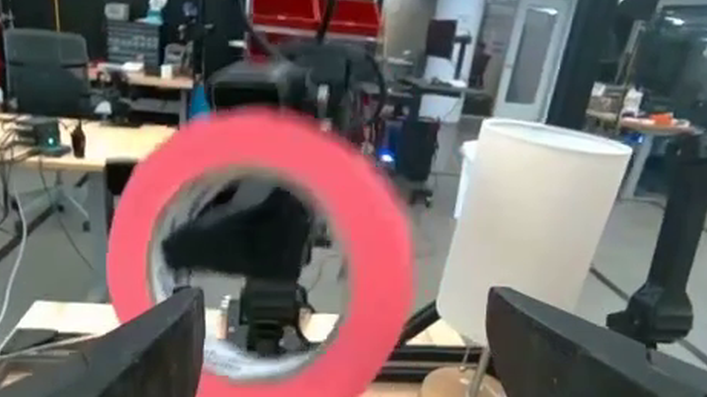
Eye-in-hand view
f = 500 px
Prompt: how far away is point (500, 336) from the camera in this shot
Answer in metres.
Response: Close to 0.103 metres.

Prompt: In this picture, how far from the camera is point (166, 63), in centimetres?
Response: I'd estimate 450.3 centimetres.

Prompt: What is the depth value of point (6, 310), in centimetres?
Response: It's about 211.8 centimetres away.

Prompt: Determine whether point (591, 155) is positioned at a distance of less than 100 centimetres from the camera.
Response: yes

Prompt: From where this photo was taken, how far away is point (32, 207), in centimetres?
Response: It's roughly 311.5 centimetres from the lens.

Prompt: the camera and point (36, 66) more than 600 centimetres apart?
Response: no

